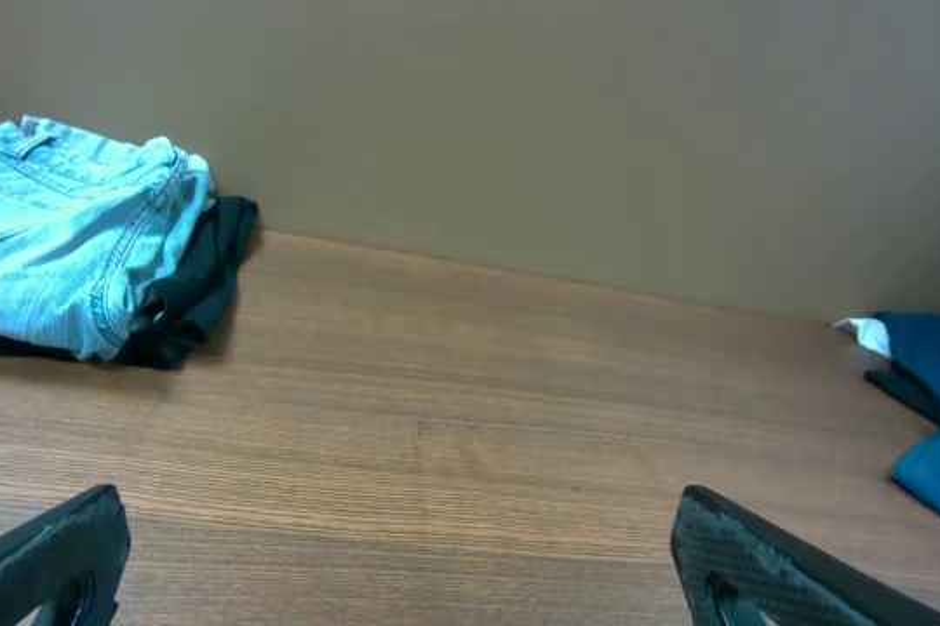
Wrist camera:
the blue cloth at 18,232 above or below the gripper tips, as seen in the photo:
Above
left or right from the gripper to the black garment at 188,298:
Left
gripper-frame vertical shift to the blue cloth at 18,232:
Down: 39 mm
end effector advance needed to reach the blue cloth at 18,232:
275 mm
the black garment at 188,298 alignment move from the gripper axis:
Left: 152 mm; down: 92 mm
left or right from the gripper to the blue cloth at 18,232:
Left
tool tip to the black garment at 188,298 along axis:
289 mm
